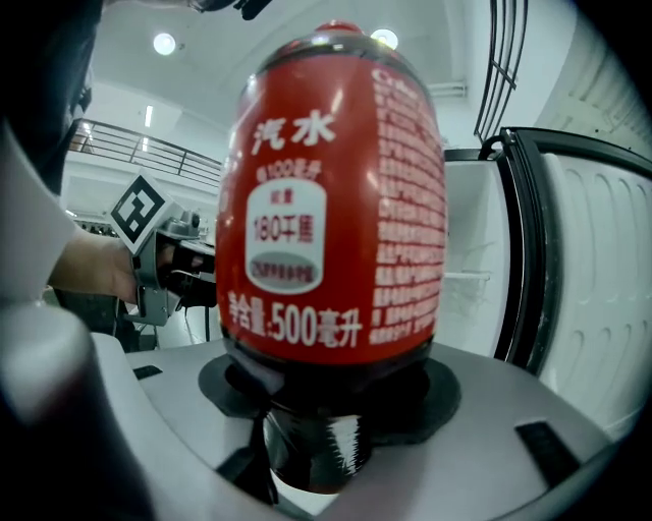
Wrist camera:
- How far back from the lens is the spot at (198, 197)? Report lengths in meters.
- It's 3.125 meters away.
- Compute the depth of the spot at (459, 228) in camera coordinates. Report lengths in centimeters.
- I'd say 28.2 centimeters.
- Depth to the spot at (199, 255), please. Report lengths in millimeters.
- Maybe 142 millimeters.
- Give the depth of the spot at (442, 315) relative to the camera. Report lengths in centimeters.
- Around 31.7 centimeters.
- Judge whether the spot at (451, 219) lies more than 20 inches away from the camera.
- No.
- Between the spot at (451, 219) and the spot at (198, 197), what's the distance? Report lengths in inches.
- Somewhere around 188.8 inches.
